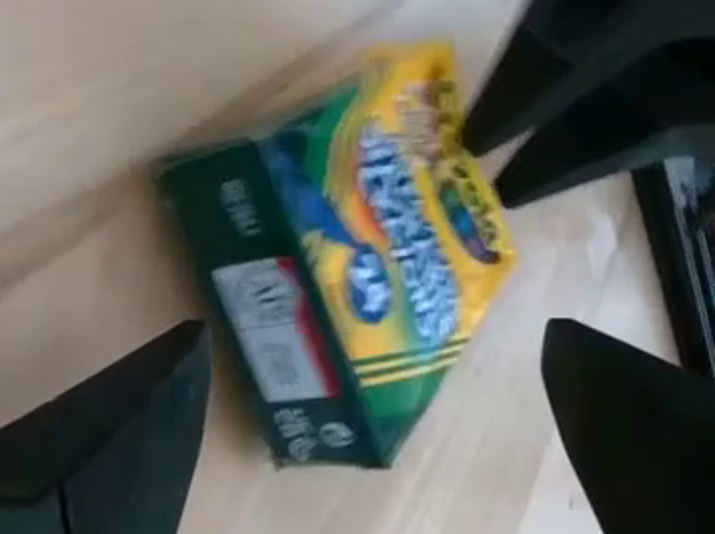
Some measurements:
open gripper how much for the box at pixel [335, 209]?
0.069 m
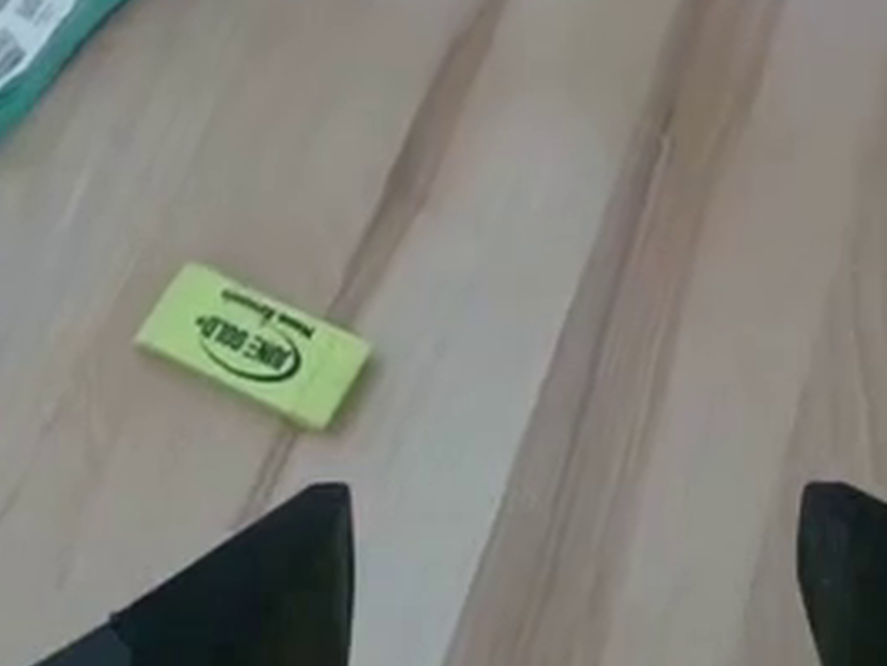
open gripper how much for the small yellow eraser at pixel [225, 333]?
0.019 m
